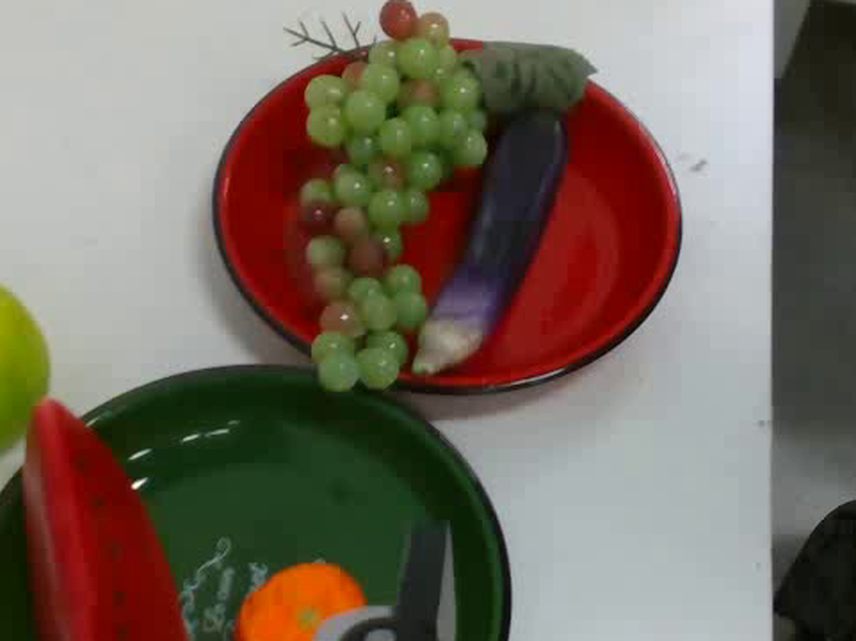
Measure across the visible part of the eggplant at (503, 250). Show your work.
Physical span ≈ 3.4 cm
Opposite edges: (470, 237), (531, 261)
Span in the image = √((531 - 470)² + (261 - 237)²) = 66 px
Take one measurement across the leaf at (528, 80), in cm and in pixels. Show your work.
Physical span ≈ 3.6 cm
Opposite edges: (528, 45), (528, 107)
Span in the image = 107 - 45 = 62 px
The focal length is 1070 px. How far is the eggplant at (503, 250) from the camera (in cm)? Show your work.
Distance from the camera = focal length · physical span / span in the image = 1070 · 3.4 / 66 = 55.1 cm
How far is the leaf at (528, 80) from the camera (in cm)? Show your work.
Distance from the camera = focal length · physical span / span in the image = 1070 · 3.6 / 62 = 62.1 cm
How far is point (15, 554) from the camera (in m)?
0.445
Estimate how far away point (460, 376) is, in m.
0.497
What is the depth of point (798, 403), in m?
1.250
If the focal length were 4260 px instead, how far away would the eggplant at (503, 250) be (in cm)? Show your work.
Distance from the camera = focal length · physical span / span in the image = 4260 · 3.4 / 66 = 219.5 cm
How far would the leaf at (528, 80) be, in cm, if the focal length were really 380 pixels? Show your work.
Distance from the camera = focal length · physical span / span in the image = 380 · 3.6 / 62 = 22.1 cm
